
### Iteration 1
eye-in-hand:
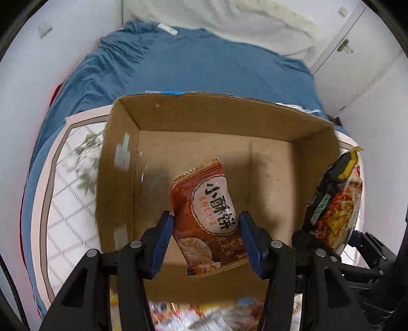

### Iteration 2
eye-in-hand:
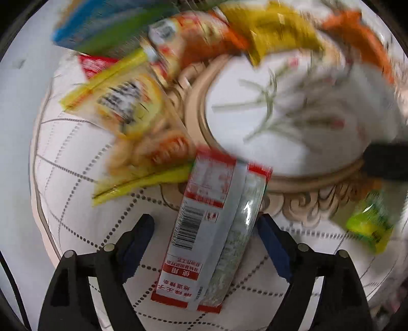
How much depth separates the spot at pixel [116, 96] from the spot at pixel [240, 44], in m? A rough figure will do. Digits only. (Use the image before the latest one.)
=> 0.26
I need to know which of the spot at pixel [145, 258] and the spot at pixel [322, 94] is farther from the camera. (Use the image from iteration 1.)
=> spot at pixel [322, 94]
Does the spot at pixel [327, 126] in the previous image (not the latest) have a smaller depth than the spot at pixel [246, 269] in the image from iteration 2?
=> Nope
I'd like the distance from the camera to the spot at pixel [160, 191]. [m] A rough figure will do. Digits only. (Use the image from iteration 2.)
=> 0.12
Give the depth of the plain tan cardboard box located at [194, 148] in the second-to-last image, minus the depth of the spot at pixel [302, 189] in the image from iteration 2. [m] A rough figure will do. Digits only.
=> 0.16
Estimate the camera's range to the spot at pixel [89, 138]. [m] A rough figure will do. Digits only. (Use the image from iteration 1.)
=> 0.24
